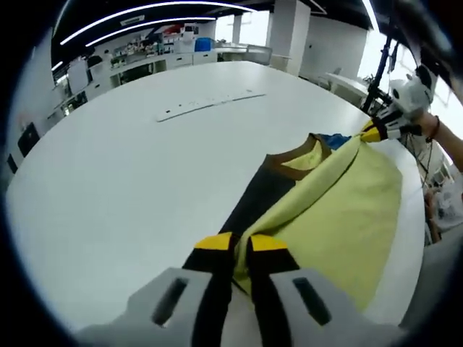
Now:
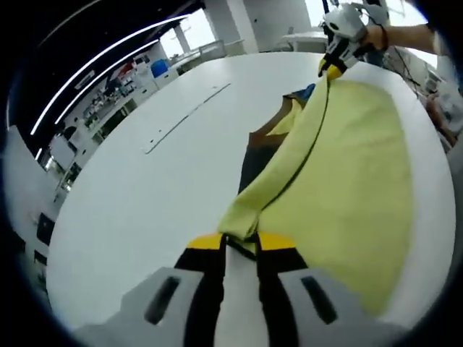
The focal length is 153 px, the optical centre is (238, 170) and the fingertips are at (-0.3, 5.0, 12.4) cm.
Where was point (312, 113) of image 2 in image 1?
[336, 164]
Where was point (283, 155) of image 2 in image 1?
[299, 192]
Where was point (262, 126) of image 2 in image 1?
[280, 153]
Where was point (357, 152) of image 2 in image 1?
[355, 215]
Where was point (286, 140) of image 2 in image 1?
[306, 179]
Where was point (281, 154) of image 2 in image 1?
[297, 190]
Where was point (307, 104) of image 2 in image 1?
[334, 153]
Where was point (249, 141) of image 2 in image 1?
[264, 161]
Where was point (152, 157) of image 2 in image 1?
[163, 128]
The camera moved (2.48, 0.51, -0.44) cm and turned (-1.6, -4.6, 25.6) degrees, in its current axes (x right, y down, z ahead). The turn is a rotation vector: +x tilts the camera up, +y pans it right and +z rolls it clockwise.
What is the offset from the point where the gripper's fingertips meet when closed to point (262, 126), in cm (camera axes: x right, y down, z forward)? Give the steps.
In image 1: (280, 153)
Lens distortion: small
With the camera's turn undone = (280, 153) rotated by (1.6, 4.6, -25.6) degrees = (280, 129)
Parallax in x = 280 - 262 = 18 px
Pixels from centre = 280 - 238 = 42 px
Depth = (focal length * move right - pixels from centre * move ahead) / parallax = (153 * 2.48 - 42 * (-0.44)) / 18 = (379.44 - (-18.48)) / 18 = 397.92 / 18 = 22.1 cm
Right of the camera ≈ 3.6 cm
Down from the camera ≈ -6.7 cm
Offset = (right, down, depth) - fingertips = (3.6, -6.7, 22.1) - (-0.3, 5.0, 12.4) = (3.9, -11.7, 9.7) cm
Between the fingers? no
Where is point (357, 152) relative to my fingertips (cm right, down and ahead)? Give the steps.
In image 1: (355, 215)
Lens distortion: too large to triangulate
Estimated depth ≈ 14.0 cm
Right of the camera ≈ 14.0 cm
Down from the camera ≈ -2.2 cm
Offset = (right, down, depth) - fingertips = (14.0, -2.2, 14.0) - (-0.3, 5.0, 12.4) = (14.3, -7.2, 1.6) cm
Between the fingers? no
